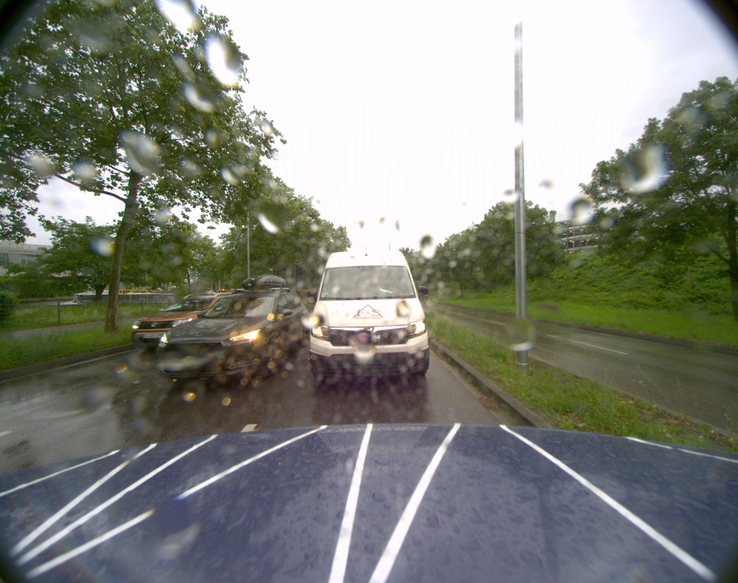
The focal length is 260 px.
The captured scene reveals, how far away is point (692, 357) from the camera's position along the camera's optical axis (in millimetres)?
8028

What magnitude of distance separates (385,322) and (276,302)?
10.2 ft

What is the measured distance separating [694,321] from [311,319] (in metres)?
17.0

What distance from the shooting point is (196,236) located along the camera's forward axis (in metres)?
45.3

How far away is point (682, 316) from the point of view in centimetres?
1302

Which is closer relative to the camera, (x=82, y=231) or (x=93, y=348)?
(x=93, y=348)

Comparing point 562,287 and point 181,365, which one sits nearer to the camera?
point 181,365

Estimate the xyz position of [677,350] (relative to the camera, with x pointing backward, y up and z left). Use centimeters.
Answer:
(-805, -174, -955)

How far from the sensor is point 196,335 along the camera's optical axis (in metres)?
4.50

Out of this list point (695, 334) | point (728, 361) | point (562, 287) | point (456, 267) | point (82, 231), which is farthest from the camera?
point (456, 267)

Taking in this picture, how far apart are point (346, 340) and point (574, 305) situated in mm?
21656

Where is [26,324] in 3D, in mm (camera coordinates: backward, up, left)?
(-13974, -1595, 18528)

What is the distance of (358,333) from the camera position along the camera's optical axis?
3841mm

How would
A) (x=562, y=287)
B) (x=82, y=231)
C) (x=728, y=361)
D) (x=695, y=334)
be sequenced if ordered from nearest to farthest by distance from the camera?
(x=728, y=361) → (x=695, y=334) → (x=82, y=231) → (x=562, y=287)

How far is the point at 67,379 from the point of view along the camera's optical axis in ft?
20.0

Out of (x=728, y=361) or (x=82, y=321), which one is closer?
(x=728, y=361)

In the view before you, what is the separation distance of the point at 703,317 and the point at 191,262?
26.3m

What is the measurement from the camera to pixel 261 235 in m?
22.9

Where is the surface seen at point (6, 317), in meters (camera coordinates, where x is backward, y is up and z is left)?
(-12.64, -1.11, 17.76)

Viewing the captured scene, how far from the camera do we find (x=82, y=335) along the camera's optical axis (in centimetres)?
952

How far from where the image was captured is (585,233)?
1261 cm

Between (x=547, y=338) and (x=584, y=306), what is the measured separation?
40.3 feet

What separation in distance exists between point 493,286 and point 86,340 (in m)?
45.8
